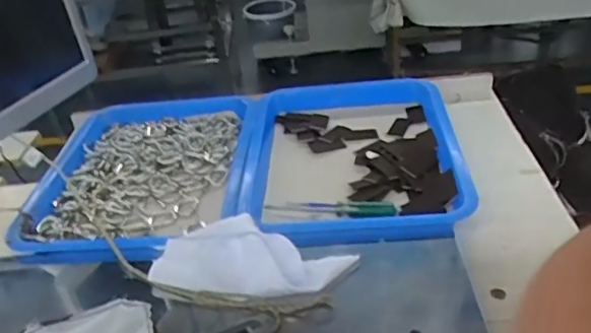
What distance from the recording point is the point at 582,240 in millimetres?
344

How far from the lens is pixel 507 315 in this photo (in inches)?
17.20

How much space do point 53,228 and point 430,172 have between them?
15.02 inches

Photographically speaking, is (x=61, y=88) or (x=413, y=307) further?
(x=61, y=88)

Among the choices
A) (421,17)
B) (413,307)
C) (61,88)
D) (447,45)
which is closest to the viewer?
(413,307)

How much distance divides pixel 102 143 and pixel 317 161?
26.9 centimetres

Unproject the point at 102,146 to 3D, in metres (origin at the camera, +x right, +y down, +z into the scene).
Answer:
(-0.235, -0.024, 0.686)

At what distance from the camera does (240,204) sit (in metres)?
0.56

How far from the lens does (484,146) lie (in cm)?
61.1

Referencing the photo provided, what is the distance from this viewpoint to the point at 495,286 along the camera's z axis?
1.505ft

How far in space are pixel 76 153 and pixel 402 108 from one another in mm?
398

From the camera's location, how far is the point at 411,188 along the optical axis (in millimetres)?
570

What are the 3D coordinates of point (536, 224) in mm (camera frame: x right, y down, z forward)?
(225, 54, 527)

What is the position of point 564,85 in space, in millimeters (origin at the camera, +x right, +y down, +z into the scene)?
(493, -148, 1038)

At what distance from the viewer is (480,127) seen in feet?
2.13

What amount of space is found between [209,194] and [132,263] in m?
0.12

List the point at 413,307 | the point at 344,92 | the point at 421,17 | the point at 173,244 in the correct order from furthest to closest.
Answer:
the point at 421,17 > the point at 344,92 > the point at 173,244 > the point at 413,307

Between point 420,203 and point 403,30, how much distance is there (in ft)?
6.25

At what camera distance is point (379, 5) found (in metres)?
2.27

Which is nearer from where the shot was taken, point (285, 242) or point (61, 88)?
point (285, 242)

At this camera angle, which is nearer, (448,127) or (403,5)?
(448,127)

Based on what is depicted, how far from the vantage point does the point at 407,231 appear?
19.53 inches

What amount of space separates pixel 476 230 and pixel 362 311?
147 mm
